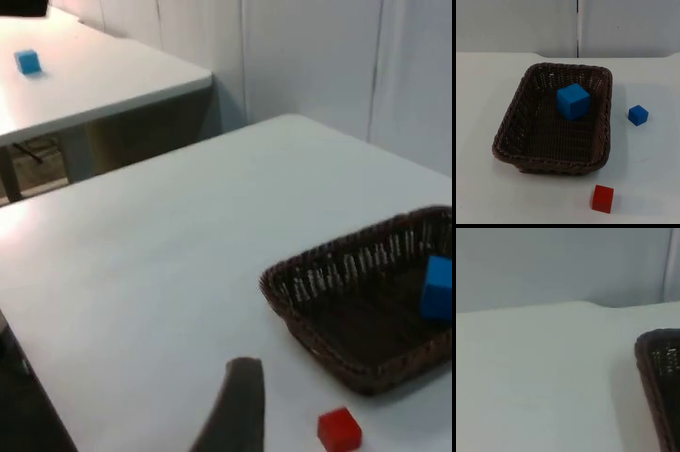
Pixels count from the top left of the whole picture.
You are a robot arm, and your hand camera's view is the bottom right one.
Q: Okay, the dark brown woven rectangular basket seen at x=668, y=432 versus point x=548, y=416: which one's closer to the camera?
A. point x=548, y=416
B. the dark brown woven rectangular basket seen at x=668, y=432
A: B.
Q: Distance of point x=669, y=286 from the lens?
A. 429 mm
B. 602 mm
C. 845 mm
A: C.
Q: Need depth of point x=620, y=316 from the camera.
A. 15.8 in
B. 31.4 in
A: B.
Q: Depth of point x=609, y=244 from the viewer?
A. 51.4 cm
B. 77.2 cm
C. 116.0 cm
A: B.
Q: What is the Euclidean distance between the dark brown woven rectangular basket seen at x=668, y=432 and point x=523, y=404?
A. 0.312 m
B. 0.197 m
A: B.
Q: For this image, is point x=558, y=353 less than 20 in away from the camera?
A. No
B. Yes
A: A.
